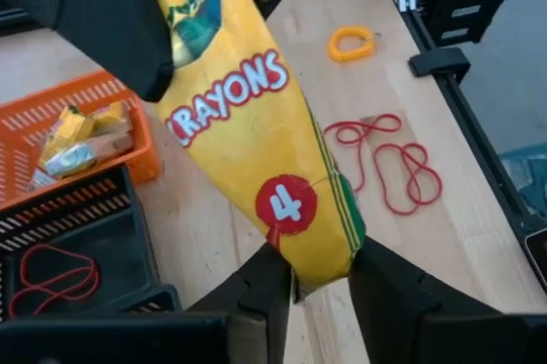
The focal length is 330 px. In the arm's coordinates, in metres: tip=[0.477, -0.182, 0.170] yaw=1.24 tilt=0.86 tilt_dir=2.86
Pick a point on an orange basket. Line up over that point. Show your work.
Orange basket: pixel (7, 127)
Going straight down, the gripper lands at: (316, 242)
Gap right in the picture: about -0.286 m
Gap up in the picture: about 0.164 m
Picture right, in the arm's axes = (cos(yaw), sin(yaw)) = (cos(1.24), sin(1.24)) = (0.325, 0.946)
Picture up, in the arm's axes = (-sin(yaw), cos(yaw)) = (-0.946, 0.325)
Move = gap right * picture right + gap up * picture up = -0.286 * (0.325, 0.946) + 0.164 * (-0.946, 0.325) = (-0.248, -0.217) m
New position = tip + move = (0.477, -0.182) + (-0.248, -0.217) = (0.229, -0.399) m
Distance to move = sqrt((-0.248)^2 + (-0.217)^2) = 0.330 m
Lined up to begin with (within 0.02 m)? 0.330 >= 0.02, so no
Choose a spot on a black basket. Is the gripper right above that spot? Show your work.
Black basket: pixel (84, 217)
Going straight down, the gripper lands at: (316, 242)
Gap right in the picture: about -0.204 m
Gap up in the picture: about 0.082 m
Picture right, in the arm's axes = (cos(yaw), sin(yaw)) = (cos(1.24), sin(1.24)) = (0.325, 0.946)
Picture up, in the arm's axes = (-sin(yaw), cos(yaw)) = (-0.946, 0.325)
Move = gap right * picture right + gap up * picture up = -0.204 * (0.325, 0.946) + 0.082 * (-0.946, 0.325) = (-0.144, -0.166) m
New position = tip + move = (0.477, -0.182) + (-0.144, -0.166) = (0.333, -0.348) m
Distance to move = sqrt((-0.144)^2 + (-0.166)^2) = 0.220 m
Lined up (within 0.02 m)? 0.220 >= 0.02, so no
